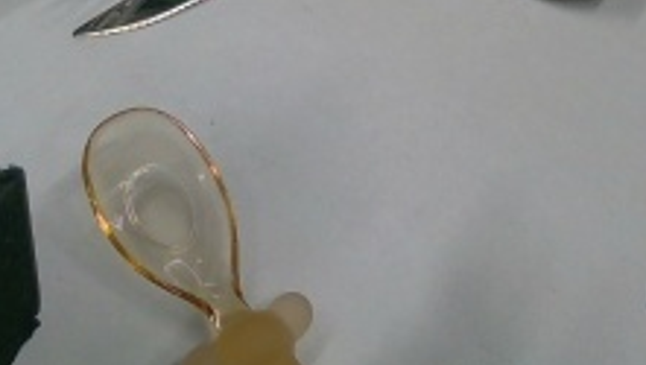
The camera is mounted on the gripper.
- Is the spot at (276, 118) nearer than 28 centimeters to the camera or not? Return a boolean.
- true
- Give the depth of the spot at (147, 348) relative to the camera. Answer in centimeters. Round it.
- approx. 12 centimeters
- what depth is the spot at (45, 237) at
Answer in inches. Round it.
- approx. 5 inches
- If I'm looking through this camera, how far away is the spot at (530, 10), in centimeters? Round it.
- approx. 20 centimeters
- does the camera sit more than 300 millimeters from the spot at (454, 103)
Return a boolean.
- false
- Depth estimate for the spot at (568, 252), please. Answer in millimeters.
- approx. 153 millimeters
